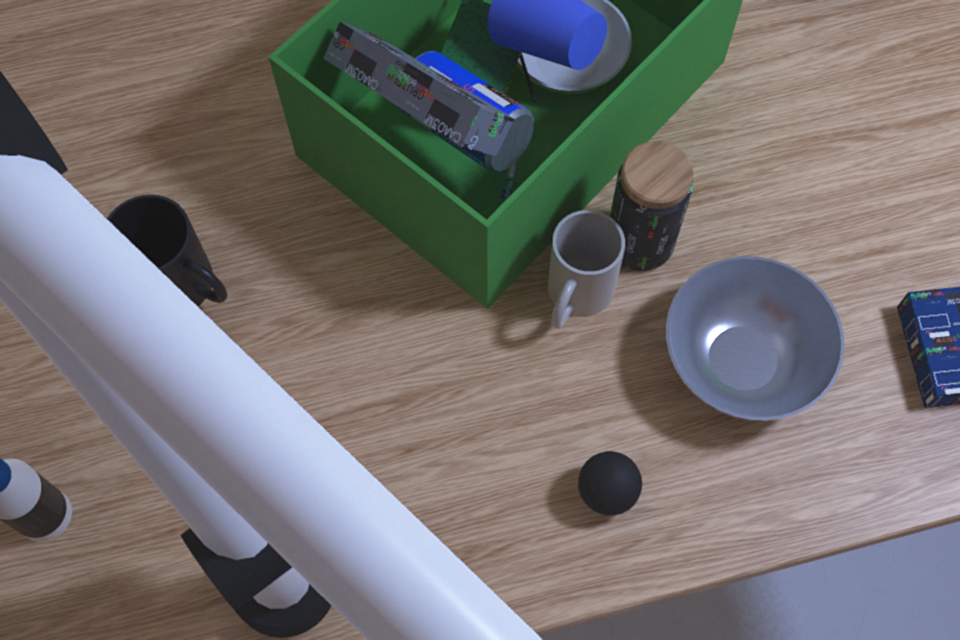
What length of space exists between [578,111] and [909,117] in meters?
0.342

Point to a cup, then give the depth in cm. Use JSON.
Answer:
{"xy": [549, 29], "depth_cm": 111.4}

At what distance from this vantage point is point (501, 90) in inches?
46.54

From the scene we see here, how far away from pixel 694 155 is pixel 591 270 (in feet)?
0.563

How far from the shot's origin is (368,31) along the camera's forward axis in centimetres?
117.6

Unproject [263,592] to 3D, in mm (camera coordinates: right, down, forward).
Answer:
(-171, 215, 949)

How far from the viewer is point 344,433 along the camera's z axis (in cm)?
111.4

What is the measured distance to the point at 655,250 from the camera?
1.132 meters

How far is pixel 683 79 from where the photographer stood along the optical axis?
119.3 centimetres

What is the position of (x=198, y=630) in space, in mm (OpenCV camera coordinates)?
(-244, 269, 1044)

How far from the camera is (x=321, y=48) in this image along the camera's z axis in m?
1.128

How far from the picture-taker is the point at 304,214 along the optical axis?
1.205 meters

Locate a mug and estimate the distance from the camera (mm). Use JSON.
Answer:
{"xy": [587, 252], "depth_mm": 1169}

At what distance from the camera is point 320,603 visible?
101.9cm

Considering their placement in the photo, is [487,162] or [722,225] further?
[722,225]

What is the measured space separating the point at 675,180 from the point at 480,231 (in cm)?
18.0

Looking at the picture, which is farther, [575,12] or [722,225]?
[722,225]

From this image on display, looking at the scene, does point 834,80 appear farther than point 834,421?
Yes

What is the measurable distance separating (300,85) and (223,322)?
0.802 ft
